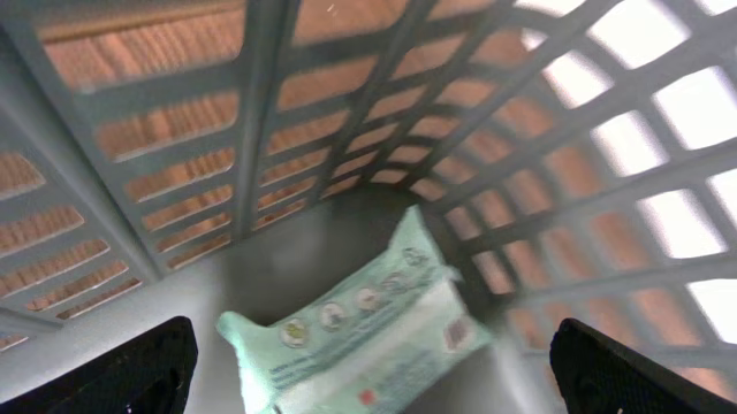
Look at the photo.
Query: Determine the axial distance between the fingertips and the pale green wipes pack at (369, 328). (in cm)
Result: 5.7 centimeters
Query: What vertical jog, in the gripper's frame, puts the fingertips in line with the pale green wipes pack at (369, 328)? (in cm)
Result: 5.1 centimeters down
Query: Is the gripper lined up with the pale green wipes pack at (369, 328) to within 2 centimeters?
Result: no
